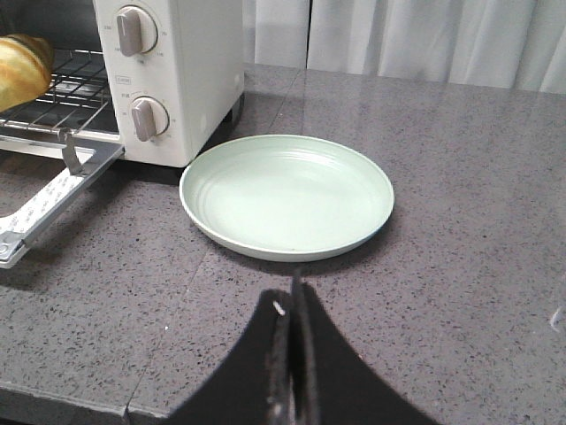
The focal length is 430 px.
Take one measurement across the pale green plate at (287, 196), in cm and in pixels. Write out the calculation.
Actual size ≈ 18.9 cm
Edges: (179, 198), (393, 198)
Size in the image = 393 − 179 = 214 px
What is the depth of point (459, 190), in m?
0.456
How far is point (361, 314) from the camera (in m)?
0.316
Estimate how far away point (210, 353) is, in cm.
28.5
